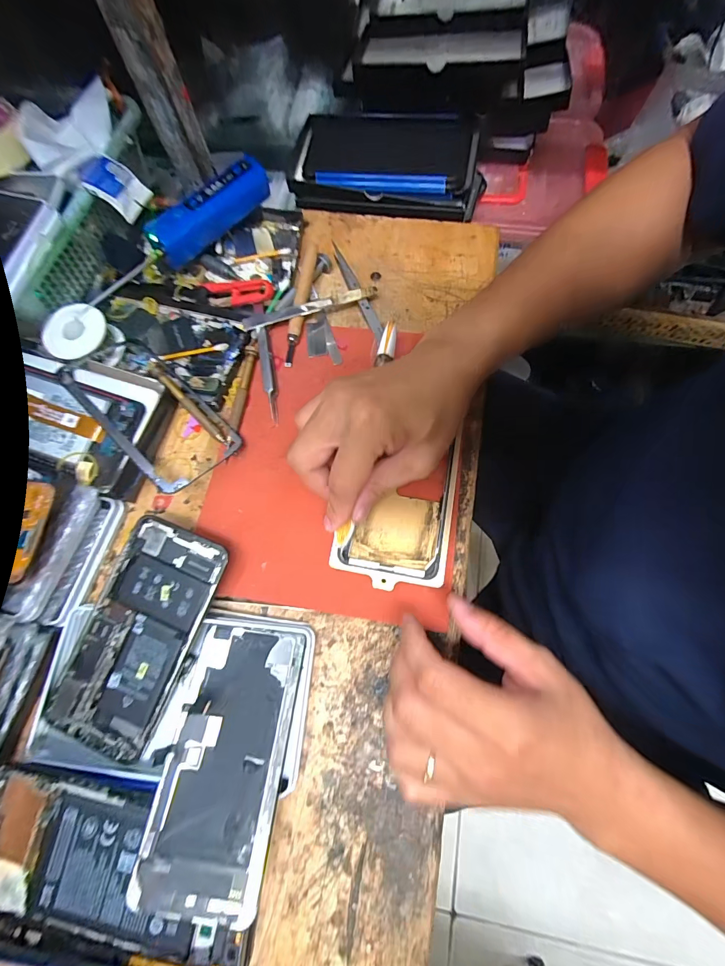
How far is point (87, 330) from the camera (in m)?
0.328
